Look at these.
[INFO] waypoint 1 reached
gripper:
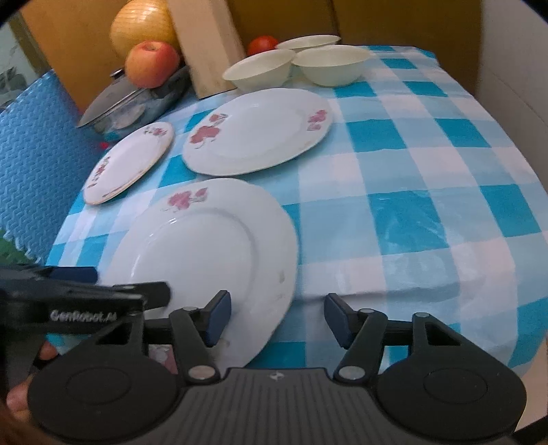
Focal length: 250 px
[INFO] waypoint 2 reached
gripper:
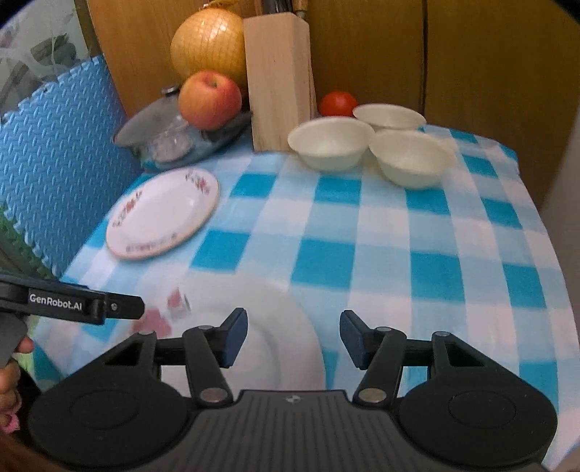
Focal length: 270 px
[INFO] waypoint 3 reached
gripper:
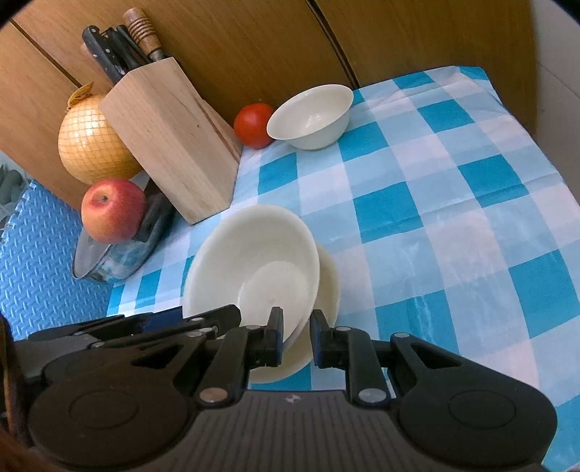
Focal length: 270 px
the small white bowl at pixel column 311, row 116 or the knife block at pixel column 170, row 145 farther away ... The small white bowl
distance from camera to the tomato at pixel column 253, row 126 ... 34.7 centimeters
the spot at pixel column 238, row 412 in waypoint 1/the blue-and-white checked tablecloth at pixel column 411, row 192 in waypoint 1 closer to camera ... The spot at pixel column 238, row 412 in waypoint 1
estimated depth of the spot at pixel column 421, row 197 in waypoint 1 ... 18.6 centimeters
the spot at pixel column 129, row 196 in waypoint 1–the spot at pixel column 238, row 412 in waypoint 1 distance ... 31.7 centimeters
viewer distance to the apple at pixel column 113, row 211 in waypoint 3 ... 24.8 centimeters
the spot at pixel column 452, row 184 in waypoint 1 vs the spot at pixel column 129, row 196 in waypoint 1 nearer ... The spot at pixel column 452, row 184 in waypoint 1
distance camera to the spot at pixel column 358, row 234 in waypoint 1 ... 18.3 centimeters
